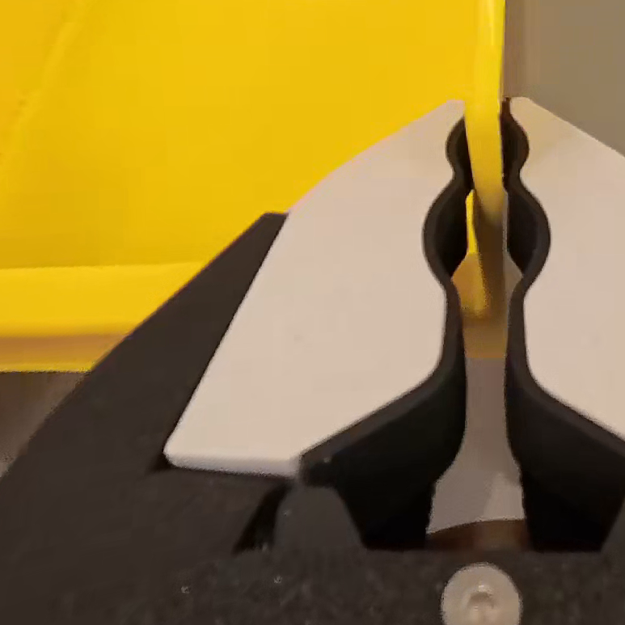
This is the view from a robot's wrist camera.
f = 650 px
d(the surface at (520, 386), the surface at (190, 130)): 20 centimeters
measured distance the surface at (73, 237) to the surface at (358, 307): 18 centimeters
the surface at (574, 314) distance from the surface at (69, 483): 5 centimeters
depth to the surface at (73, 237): 24 centimeters
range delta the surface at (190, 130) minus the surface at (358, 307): 16 centimeters
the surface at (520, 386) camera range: 7 centimeters
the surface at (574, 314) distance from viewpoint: 8 centimeters
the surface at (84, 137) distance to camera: 26 centimeters
